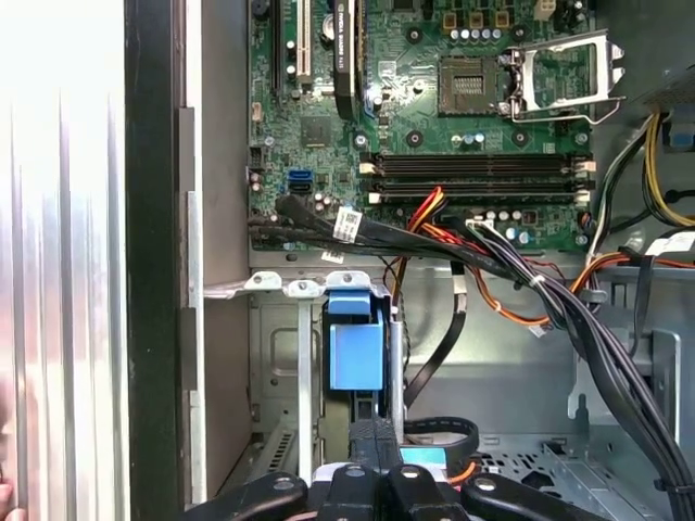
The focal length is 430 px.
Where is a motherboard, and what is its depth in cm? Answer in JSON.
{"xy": [384, 102], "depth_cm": 31.0}
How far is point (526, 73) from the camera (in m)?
0.30
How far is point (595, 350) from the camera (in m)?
0.22
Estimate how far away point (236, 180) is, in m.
0.28
